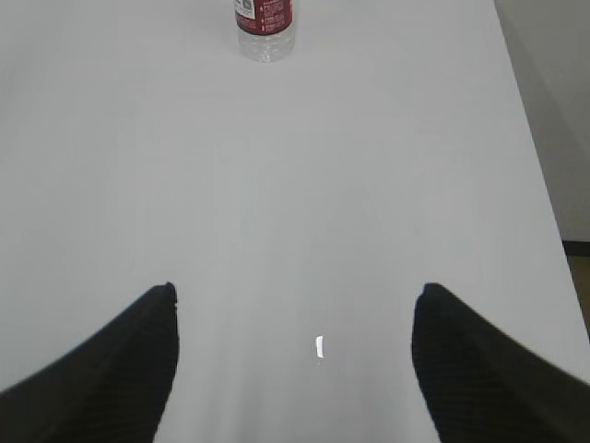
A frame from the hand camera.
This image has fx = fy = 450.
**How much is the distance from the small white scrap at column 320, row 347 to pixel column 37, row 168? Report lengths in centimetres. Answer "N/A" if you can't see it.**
My estimate is 31.2 cm.

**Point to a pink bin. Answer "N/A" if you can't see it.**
N/A

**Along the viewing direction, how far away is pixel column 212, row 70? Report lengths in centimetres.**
50.7 cm or so.

